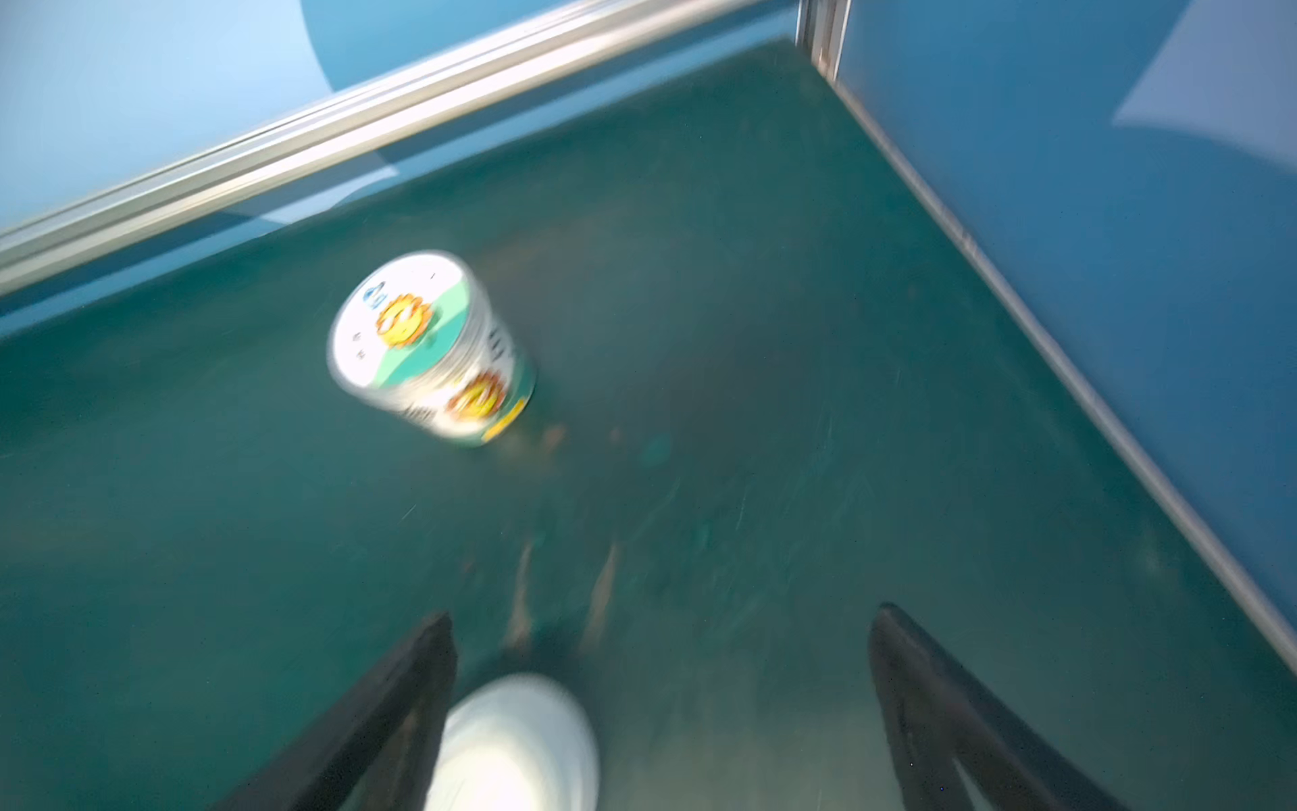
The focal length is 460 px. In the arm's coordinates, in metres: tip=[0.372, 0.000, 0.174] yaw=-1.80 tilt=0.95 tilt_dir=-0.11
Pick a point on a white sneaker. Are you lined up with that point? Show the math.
White sneaker: at (520, 758)
Going straight down, the gripper lands at: (698, 622)
Error right in the image ≈ -0.091 m
Error up in the image ≈ -0.056 m
Image right, in the arm's axes = (cos(yaw), sin(yaw)) = (cos(-1.80), sin(-1.80)) = (-0.227, -0.974)
Image up, in the arm's axes = (-sin(yaw), cos(yaw)) = (0.974, -0.227)
Move = error right · image right + error up · image up = -0.091 · (-0.227, -0.974) + (-0.056) · (0.974, -0.227) = (-0.034, 0.101) m
New position = tip + move = (0.372, 0.000) + (-0.034, 0.101) = (0.338, 0.101) m
Distance to move = √((-0.034)² + 0.101²) = 0.107 m
Lined up (within 0.02 m)? 0.107 ≥ 0.02, so no
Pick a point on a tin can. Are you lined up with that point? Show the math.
Tin can: at (425, 356)
Going straight down, the gripper lands at: (698, 622)
Error right in the image ≈ -0.128 m
Error up in the image ≈ 0.114 m
Image right, in the arm's axes = (cos(yaw), sin(yaw)) = (cos(-1.80), sin(-1.80)) = (-0.227, -0.974)
Image up, in the arm's axes = (-sin(yaw), cos(yaw)) = (0.974, -0.227)
Move = error right · image right + error up · image up = -0.128 · (-0.227, -0.974) + 0.114 · (0.974, -0.227) = (0.140, 0.099) m
New position = tip + move = (0.372, 0.000) + (0.140, 0.099) = (0.512, 0.099) m
Distance to move = √(0.140² + 0.099²) = 0.171 m
Lined up (within 0.02 m)? 0.171 ≥ 0.02, so no
